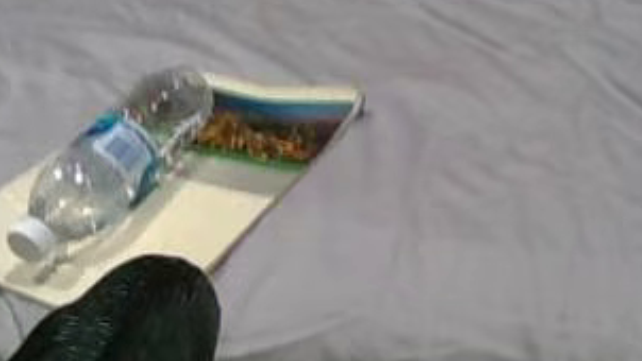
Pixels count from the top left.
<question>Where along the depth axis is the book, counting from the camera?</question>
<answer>65.9 centimeters</answer>
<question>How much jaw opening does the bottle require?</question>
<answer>5.7 centimeters</answer>
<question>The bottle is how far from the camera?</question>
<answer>57.2 centimeters</answer>
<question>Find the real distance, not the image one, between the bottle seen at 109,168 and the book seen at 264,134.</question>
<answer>12.7 centimeters</answer>
